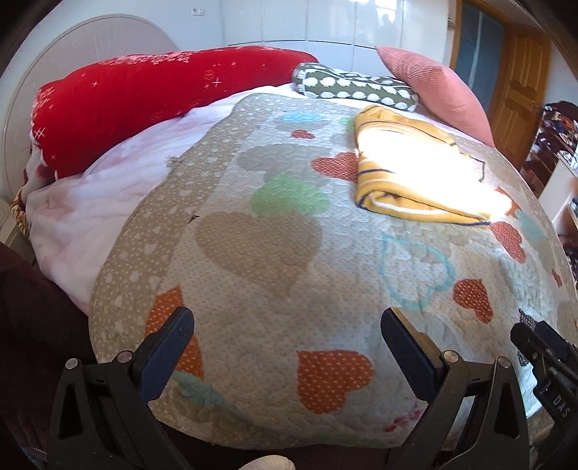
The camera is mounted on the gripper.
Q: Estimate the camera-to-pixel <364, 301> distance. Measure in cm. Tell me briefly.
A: The depth is 17 cm.
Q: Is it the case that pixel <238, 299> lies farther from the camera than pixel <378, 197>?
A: no
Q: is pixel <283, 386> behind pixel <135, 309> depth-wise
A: no
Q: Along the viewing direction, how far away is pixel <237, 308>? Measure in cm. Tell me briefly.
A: Maybe 17 cm.
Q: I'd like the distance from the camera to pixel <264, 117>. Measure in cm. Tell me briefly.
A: It's roughly 45 cm from the lens.
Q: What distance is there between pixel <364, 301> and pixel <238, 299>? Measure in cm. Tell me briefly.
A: About 10 cm.
